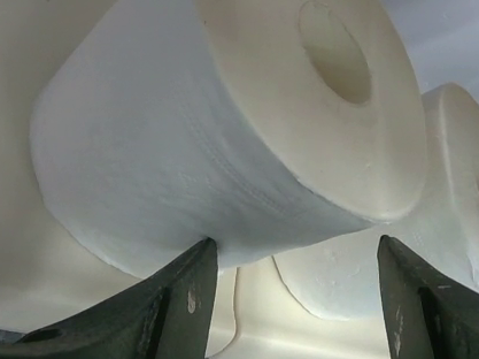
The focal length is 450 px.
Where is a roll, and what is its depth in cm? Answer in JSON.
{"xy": [236, 107], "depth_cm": 10.1}
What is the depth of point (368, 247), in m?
0.20
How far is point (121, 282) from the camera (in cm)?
17.1
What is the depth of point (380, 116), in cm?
14.9
